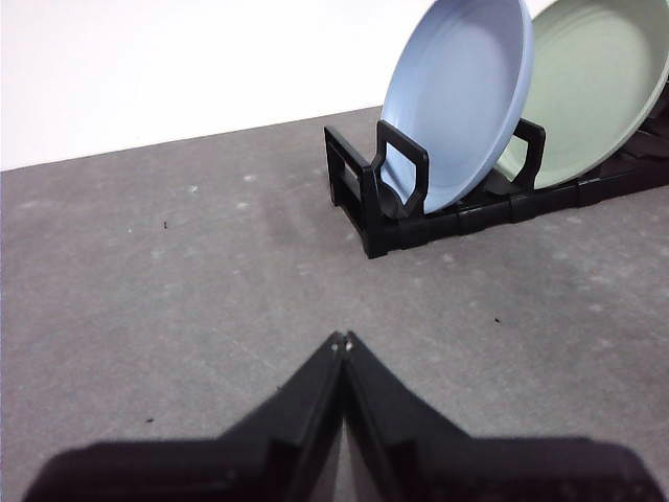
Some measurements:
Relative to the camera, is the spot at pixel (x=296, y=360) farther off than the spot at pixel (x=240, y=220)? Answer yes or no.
No.
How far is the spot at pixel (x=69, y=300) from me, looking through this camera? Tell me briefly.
Depth: 14.7 inches.
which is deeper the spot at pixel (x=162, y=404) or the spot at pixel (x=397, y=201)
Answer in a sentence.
It would be the spot at pixel (x=397, y=201).
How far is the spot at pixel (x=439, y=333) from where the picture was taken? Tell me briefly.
Maybe 12.1 inches.
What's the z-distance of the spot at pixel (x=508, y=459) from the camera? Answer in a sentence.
I'd estimate 2.1 inches.
